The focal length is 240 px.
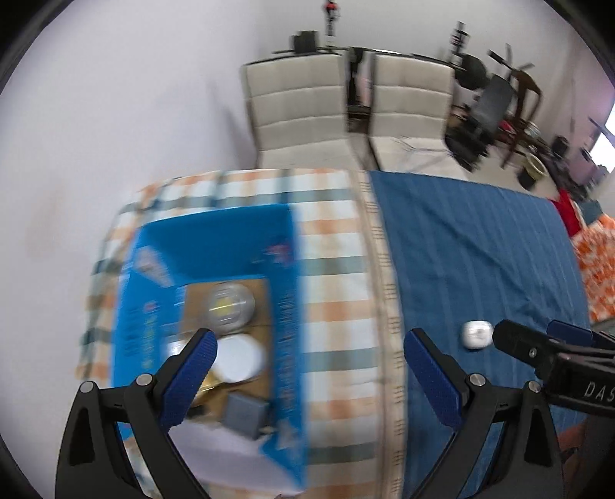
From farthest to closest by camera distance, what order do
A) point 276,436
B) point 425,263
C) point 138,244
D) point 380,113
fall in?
point 380,113
point 425,263
point 138,244
point 276,436

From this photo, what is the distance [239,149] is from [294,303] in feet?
3.465

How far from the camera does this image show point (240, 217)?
0.286m

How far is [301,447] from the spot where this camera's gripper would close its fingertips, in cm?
14.6

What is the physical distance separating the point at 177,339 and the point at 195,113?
0.713m

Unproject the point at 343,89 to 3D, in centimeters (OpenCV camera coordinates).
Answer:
(14.5, -68.4, 74.5)

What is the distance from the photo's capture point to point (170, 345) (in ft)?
0.962

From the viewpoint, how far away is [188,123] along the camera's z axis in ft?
1.944

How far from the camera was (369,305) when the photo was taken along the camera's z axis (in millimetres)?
325

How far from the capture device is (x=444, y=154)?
883 mm

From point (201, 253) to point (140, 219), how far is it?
0.207m

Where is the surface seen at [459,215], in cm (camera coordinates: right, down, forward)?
(29.3, -8.9, 38.0)

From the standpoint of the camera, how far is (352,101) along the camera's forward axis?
5.083ft

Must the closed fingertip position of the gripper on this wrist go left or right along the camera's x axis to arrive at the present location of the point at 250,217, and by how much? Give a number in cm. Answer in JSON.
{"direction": "left", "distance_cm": 7.1}

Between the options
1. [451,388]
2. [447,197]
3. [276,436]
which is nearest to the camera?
[451,388]

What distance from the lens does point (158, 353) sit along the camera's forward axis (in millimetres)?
268

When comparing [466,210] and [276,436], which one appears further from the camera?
[466,210]

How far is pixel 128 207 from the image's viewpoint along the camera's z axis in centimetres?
38.0

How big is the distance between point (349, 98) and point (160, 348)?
1.983 meters

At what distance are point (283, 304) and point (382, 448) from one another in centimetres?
24.7

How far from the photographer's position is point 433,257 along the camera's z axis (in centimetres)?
35.0

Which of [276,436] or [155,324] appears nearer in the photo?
[276,436]

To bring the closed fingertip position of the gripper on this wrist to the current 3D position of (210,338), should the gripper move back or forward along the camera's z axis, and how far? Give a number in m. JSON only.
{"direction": "back", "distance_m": 0.027}

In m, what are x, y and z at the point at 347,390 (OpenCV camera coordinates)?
(0.053, 0.171, 0.276)

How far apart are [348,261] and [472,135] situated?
1.681 m

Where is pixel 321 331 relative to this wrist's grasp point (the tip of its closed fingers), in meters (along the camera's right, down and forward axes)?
(0.019, 0.061, 0.183)

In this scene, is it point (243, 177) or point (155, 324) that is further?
point (243, 177)
